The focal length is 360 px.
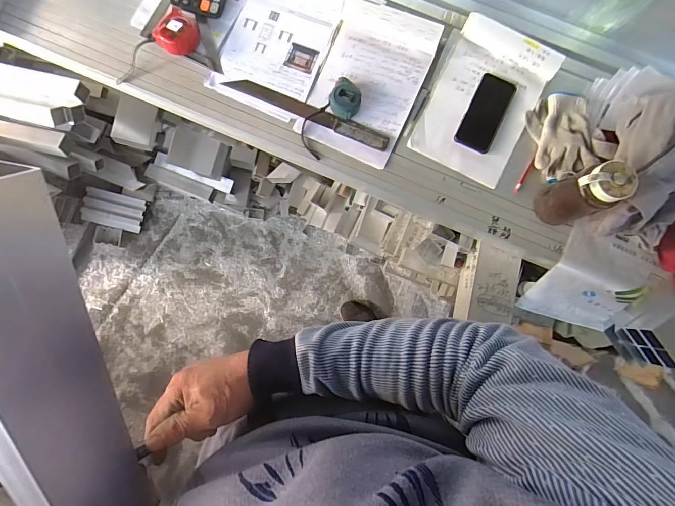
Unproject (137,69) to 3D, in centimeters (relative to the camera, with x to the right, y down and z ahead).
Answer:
(-42.4, -38.9, 76.6)

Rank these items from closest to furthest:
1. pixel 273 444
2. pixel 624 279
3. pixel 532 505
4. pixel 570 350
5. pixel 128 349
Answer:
1. pixel 532 505
2. pixel 273 444
3. pixel 624 279
4. pixel 570 350
5. pixel 128 349

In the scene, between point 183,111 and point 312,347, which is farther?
point 183,111

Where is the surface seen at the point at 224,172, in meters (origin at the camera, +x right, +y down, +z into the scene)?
(-0.387, -0.276, 1.236)

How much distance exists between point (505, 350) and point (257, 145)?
0.663 m

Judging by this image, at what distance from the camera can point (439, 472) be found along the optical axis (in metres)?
0.205

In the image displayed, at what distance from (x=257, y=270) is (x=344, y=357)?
1.015 metres

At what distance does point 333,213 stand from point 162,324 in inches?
29.40

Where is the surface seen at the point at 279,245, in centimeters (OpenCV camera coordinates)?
(-21.5, -2.7, 132.9)

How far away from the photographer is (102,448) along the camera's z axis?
25.9 cm

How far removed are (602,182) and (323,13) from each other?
0.643 m

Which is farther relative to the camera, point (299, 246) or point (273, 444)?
point (299, 246)

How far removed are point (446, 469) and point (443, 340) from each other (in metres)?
0.157

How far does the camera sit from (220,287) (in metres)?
1.327

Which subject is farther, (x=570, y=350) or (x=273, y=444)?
(x=570, y=350)

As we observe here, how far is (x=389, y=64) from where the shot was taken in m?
0.763

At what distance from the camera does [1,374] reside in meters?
0.183

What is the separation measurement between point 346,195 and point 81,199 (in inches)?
37.06

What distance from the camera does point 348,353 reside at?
0.363 meters

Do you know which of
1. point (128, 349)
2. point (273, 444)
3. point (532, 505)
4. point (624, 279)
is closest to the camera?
point (532, 505)

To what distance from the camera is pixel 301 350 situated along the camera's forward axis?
360mm

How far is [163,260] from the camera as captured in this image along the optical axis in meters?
1.324

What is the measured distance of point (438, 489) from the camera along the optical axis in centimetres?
19.8
